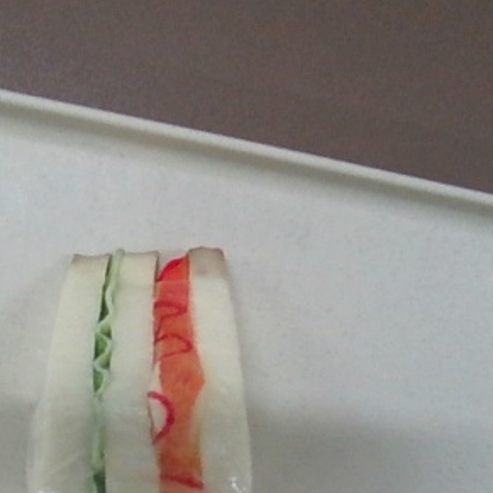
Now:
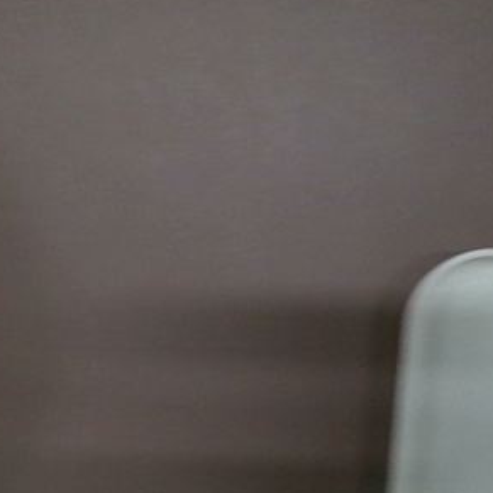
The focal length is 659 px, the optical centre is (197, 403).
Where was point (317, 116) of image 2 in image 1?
out of view
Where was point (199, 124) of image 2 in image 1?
out of view
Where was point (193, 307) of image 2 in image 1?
out of view
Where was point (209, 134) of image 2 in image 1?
out of view
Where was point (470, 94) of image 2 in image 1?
out of view
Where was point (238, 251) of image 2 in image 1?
out of view
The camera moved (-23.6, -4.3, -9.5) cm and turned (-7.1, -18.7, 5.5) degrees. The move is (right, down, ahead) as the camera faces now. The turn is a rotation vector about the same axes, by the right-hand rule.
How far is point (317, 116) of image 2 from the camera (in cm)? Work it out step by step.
In image 1: out of view, so can't triangulate
Estimated depth: about 29.6 cm
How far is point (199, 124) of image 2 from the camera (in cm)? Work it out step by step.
In image 1: out of view, so can't triangulate
Estimated depth: about 30.6 cm
